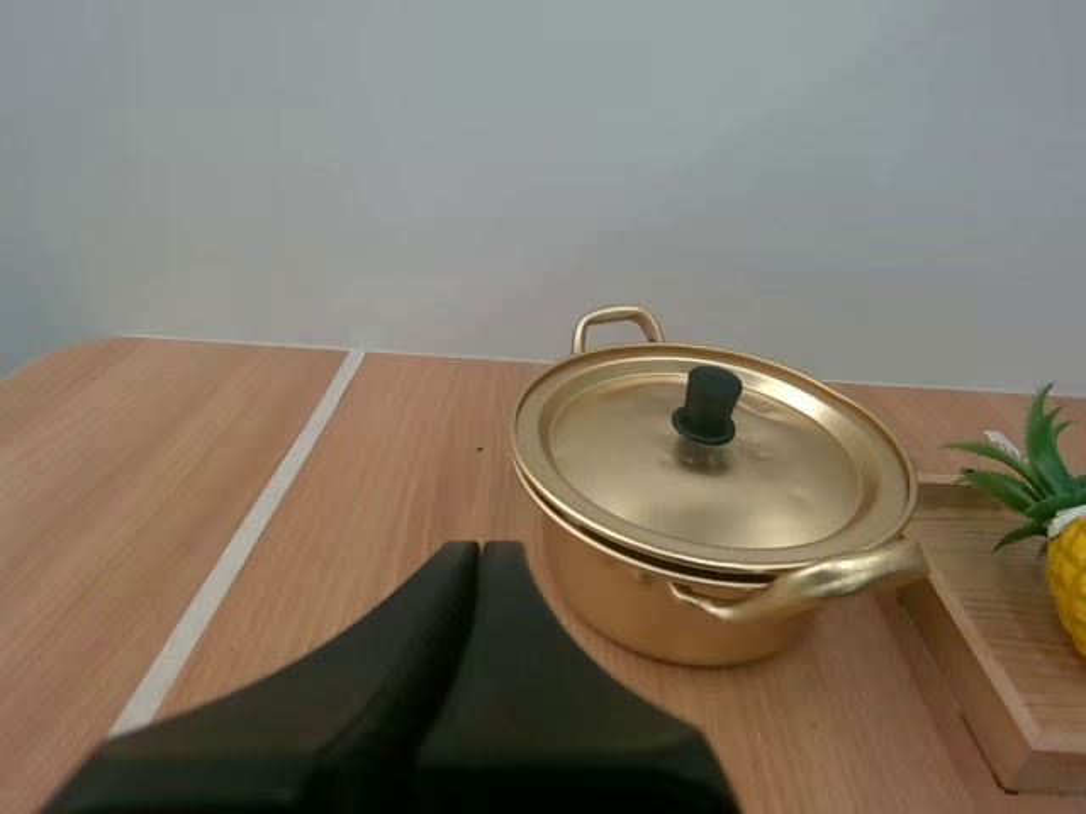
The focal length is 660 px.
If the left and right halves of the photo were swapped, would the part of the wooden tray located at (981, 614) end up in the left half?
Yes.
In standard image pixel coordinates, would the check x(the pineapple) > x(the gold lid) pass?
Yes.
In standard image pixel coordinates, would the check x(the gold lid) < x(the pineapple) pass?
Yes.
